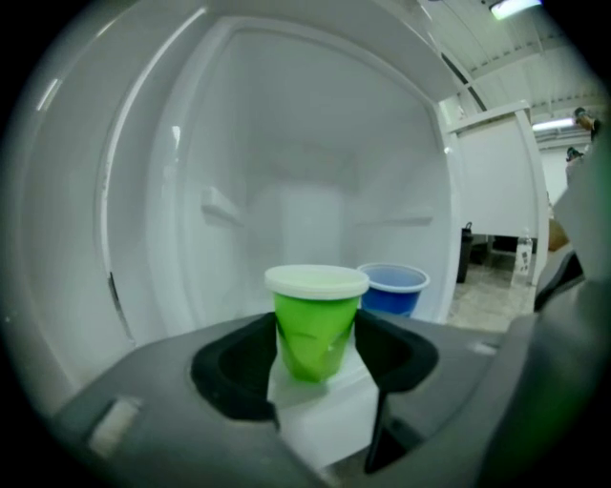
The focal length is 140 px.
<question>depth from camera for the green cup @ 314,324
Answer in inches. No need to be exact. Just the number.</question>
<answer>3</answer>
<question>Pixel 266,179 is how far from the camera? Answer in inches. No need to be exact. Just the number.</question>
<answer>8</answer>
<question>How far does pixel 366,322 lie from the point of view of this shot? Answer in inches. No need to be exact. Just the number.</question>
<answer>3</answer>
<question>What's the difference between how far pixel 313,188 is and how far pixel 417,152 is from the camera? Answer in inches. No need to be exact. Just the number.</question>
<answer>3</answer>
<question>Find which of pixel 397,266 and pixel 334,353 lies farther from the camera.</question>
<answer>pixel 397,266</answer>
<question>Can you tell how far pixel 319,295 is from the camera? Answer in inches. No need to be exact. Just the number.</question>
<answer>3</answer>
